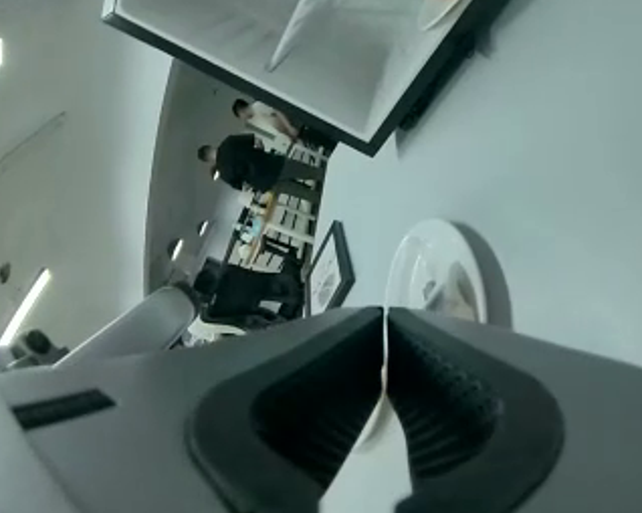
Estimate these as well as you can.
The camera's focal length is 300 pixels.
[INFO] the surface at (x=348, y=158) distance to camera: 30 inches
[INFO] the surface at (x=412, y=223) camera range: 14 inches
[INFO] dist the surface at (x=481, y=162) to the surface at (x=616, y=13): 7 inches
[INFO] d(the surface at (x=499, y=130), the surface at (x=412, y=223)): 6 inches
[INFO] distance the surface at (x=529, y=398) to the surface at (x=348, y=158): 30 inches
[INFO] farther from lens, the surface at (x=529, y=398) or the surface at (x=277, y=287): the surface at (x=277, y=287)
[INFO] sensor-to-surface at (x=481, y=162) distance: 10 inches
